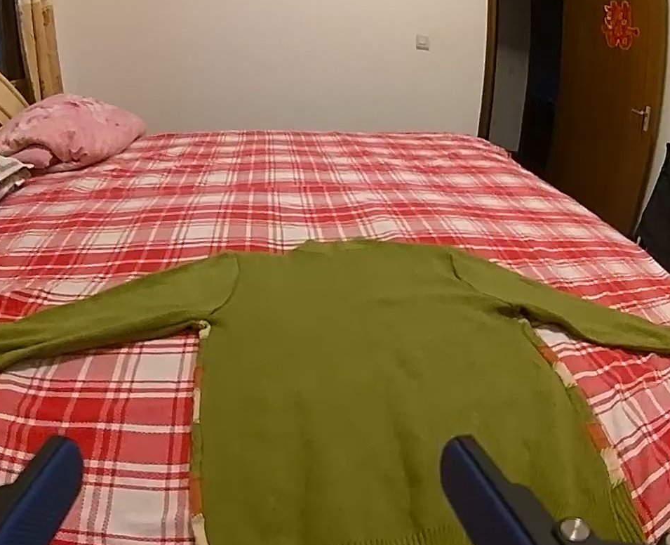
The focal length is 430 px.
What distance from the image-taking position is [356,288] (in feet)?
1.88

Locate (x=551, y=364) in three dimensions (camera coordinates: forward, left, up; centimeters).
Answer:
(45.5, -26.0, -9.9)

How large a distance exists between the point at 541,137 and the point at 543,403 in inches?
170.12

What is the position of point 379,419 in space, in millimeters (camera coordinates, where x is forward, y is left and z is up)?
(372, -43, -131)

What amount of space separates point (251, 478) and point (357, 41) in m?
2.40

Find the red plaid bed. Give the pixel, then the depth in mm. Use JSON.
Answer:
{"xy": [114, 492], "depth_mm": 277}

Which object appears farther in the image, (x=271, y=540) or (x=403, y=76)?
(x=403, y=76)

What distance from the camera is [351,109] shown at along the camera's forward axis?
236.0 centimetres

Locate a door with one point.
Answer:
(616, 83)

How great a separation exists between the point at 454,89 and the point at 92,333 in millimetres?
2587

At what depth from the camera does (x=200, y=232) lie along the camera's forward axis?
27.43 inches

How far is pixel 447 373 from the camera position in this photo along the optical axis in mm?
435

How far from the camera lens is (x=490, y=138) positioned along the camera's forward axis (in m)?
4.12

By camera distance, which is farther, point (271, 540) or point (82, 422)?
point (82, 422)

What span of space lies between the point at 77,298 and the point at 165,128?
189.5 cm

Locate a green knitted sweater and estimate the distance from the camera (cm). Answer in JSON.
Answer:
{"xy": [370, 399], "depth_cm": 39.5}

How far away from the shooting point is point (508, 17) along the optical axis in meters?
3.58

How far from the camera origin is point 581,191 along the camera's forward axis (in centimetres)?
264.0

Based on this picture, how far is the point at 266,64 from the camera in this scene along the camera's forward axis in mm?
2115

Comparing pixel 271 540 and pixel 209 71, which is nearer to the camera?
pixel 271 540
